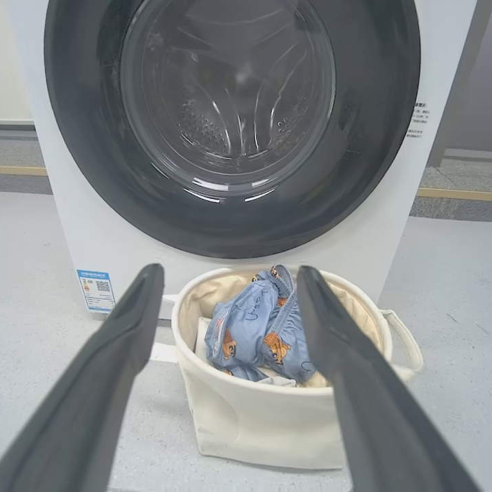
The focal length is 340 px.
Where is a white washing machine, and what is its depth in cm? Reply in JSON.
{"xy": [238, 115], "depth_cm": 50.4}
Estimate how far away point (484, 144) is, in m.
1.380
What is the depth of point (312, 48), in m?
0.423
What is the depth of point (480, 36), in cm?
112.2
